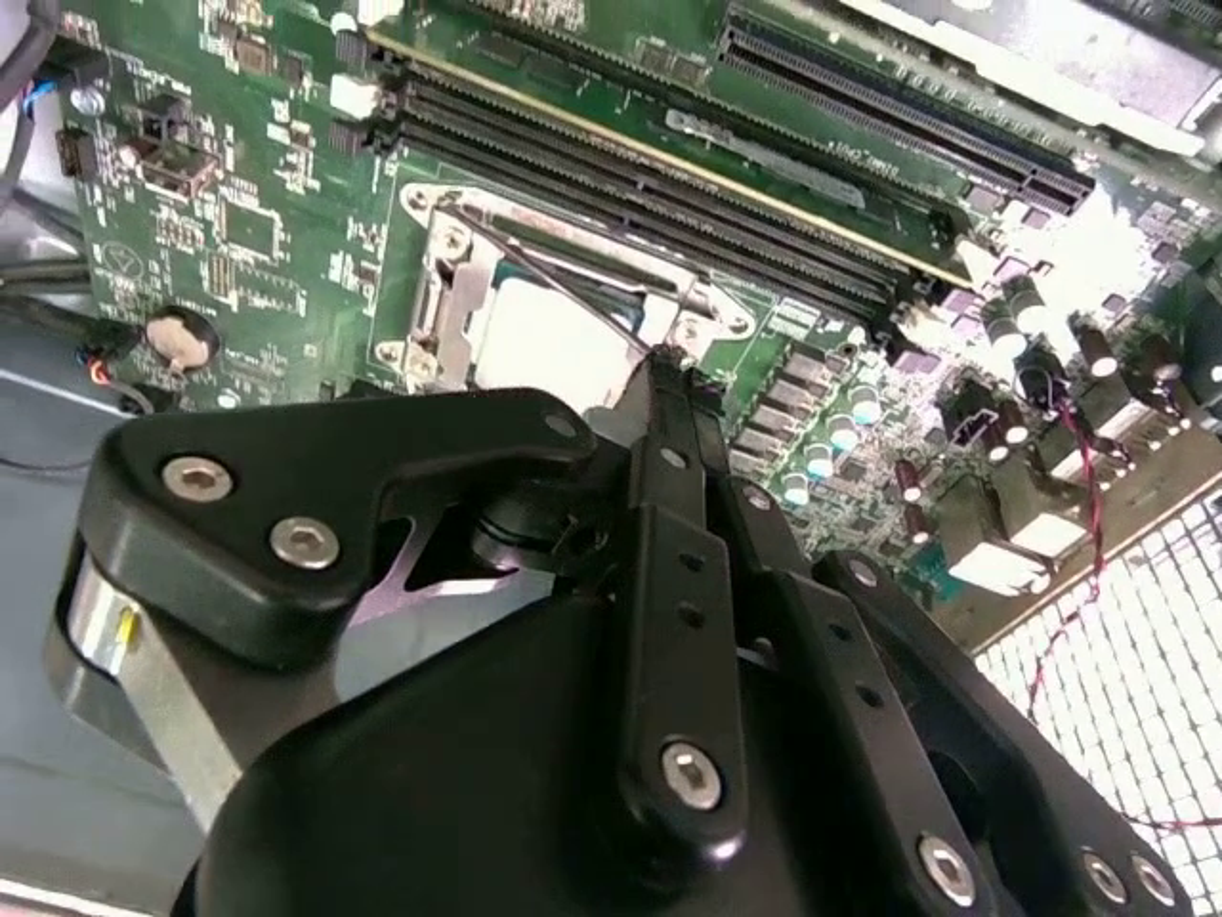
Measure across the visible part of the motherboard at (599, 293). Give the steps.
Actual span ≈ 31.4 cm
Endpoints: (93, 285), (1181, 304)
Span in the image = sqrt((1181 - 93)^2 + (304 - 285)^2) = 1088 px
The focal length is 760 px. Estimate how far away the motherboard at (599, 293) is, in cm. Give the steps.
Distance = focal length * actual span / span in the image = 760 * 31.4 / 1088 = 21.9 cm
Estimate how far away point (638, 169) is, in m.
0.184
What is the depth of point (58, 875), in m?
0.179
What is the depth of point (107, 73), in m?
0.189
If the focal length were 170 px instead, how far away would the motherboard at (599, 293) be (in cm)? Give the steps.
Distance = focal length * actual span / span in the image = 170 * 31.4 / 1088 = 4.9 cm
